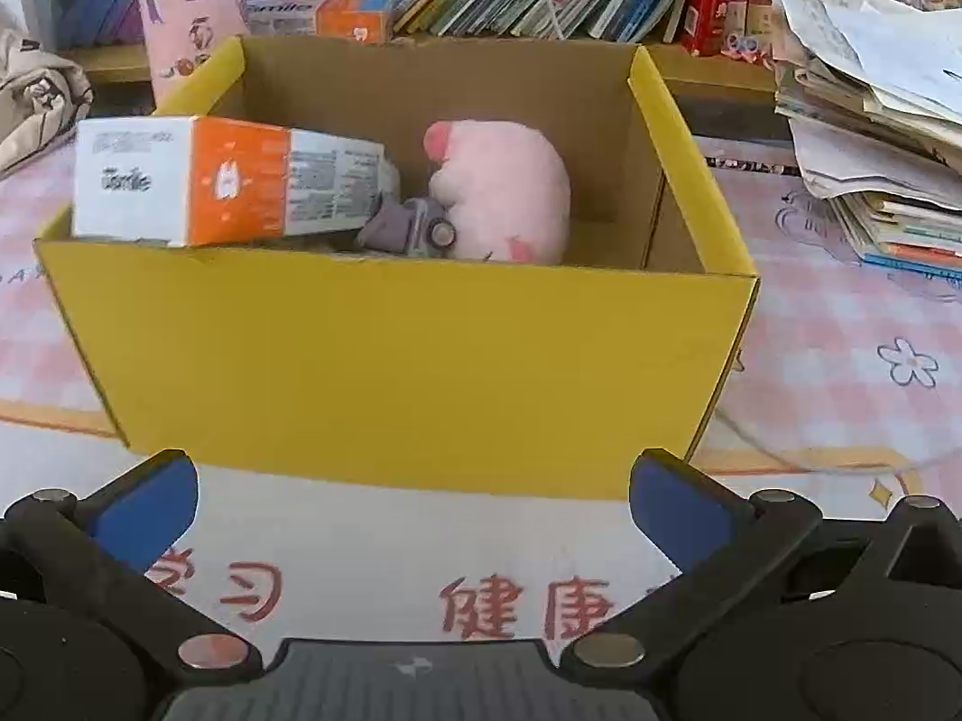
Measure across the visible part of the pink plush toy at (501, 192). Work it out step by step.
True size ≈ 7.3 cm
Endpoints: (430, 192), (569, 192)
Size in the image = 569 - 430 = 139 px
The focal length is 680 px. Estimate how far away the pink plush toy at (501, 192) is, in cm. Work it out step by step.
Depth = focal length · true size / size in the image = 680 · 7.3 / 139 = 35.7 cm
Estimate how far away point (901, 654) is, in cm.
4.6
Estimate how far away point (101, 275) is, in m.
0.217
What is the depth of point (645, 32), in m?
0.571
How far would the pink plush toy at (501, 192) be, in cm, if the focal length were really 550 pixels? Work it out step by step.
Depth = focal length · true size / size in the image = 550 · 7.3 / 139 = 28.9 cm
